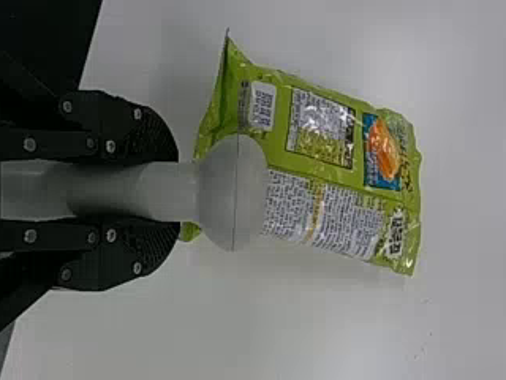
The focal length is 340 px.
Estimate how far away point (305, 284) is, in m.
0.335
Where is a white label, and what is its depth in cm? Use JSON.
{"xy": [263, 91], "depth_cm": 27.2}
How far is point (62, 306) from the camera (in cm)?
25.6
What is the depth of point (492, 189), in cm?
45.6
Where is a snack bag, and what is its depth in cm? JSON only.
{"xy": [339, 144], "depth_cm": 29.5}
